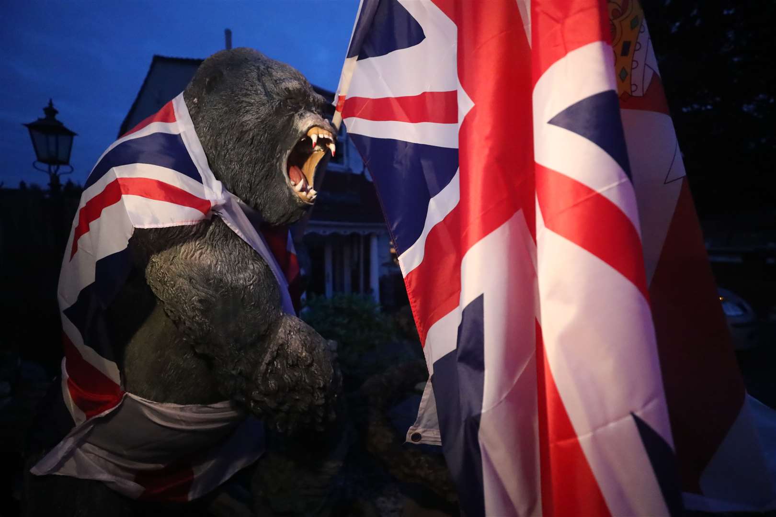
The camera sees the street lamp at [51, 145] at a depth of 3.51 meters.
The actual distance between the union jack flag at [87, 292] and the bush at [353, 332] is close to 2.24 meters.
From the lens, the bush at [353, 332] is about 3.58 meters away.
